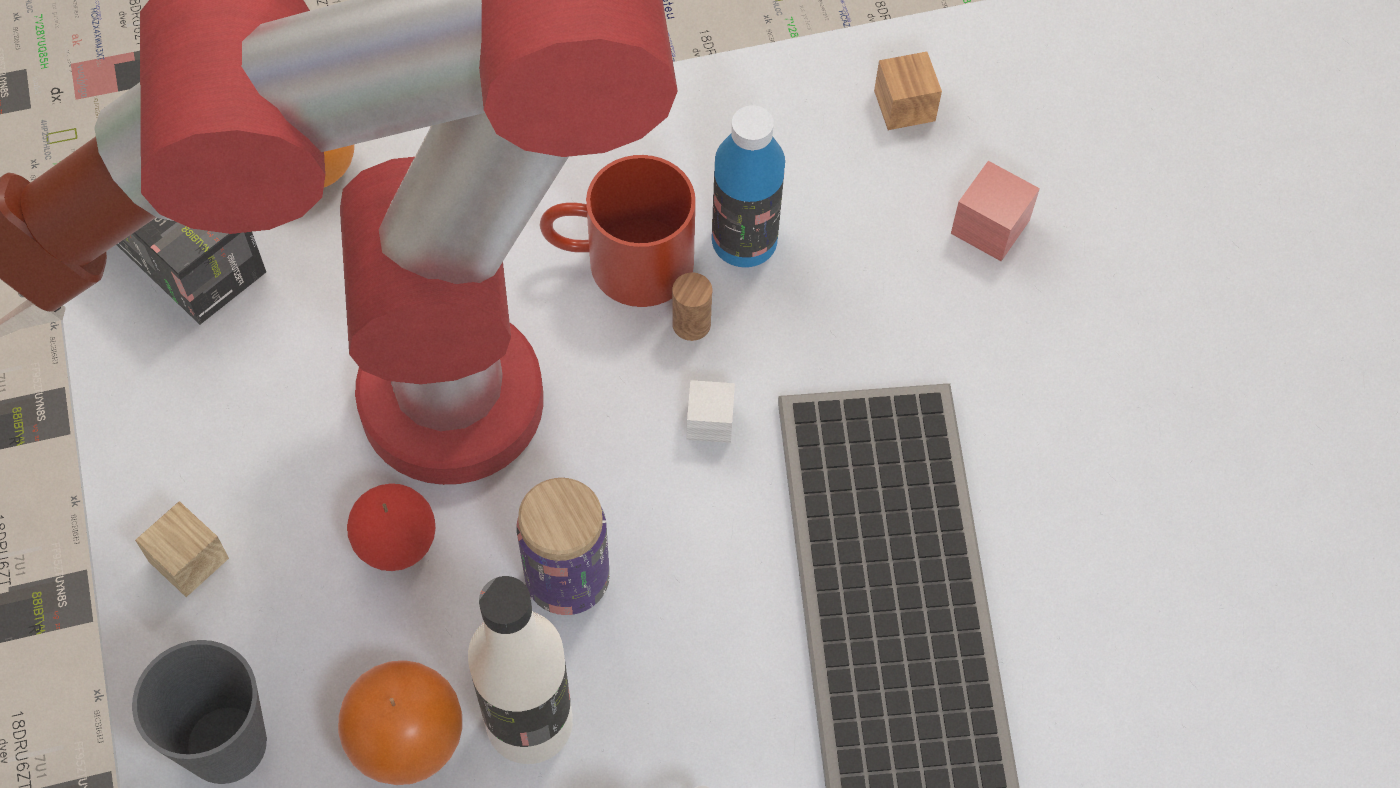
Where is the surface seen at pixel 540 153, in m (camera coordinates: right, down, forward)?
(-0.091, -0.138, 1.092)

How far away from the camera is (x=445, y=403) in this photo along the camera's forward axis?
1.34 m

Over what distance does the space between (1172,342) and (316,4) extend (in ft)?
4.90

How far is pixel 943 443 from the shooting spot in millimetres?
1404

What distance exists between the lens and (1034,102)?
156.8 cm

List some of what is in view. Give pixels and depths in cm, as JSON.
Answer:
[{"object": "cylinder", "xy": [691, 306], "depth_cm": 141.4}, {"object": "bottle", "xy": [748, 190], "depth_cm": 139.5}]

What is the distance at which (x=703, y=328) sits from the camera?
1.45 meters

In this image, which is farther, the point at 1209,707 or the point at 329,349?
the point at 329,349

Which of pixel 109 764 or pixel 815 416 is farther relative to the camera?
pixel 109 764

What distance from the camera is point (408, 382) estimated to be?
127.5 cm

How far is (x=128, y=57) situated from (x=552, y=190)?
48.19 inches

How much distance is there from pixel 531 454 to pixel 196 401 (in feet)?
0.84

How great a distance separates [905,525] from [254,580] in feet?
1.54

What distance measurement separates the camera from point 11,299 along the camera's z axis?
2352mm

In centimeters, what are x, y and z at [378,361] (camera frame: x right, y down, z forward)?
(-21.0, -2.1, 124.4)

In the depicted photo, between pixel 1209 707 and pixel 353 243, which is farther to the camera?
pixel 1209 707

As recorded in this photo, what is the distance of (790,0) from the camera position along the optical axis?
2.59 metres

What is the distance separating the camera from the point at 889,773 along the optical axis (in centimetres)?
128.8
